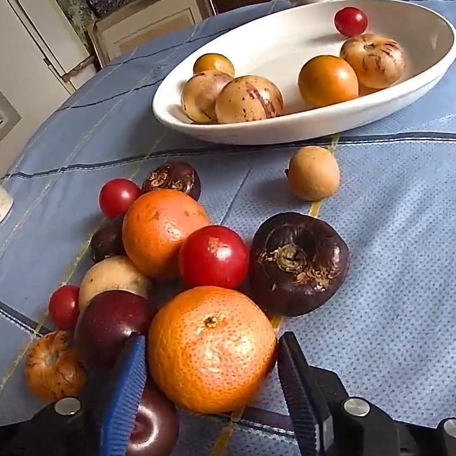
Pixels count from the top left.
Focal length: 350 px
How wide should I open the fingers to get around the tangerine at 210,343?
4.2 cm

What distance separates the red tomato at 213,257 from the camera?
13.4 cm

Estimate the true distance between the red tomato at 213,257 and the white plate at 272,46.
29.0 cm

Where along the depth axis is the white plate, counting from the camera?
31.4 cm

